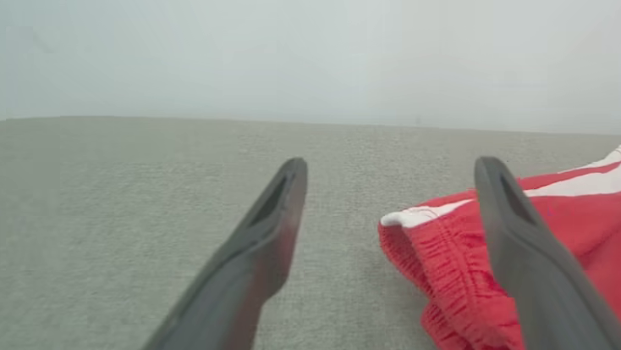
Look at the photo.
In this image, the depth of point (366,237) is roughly 26.1 centimetres.
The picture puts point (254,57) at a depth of 53.3 centimetres.
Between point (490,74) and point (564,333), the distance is 54.2 centimetres.
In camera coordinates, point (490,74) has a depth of 53.4 centimetres.
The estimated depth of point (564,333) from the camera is 6.1 centimetres.
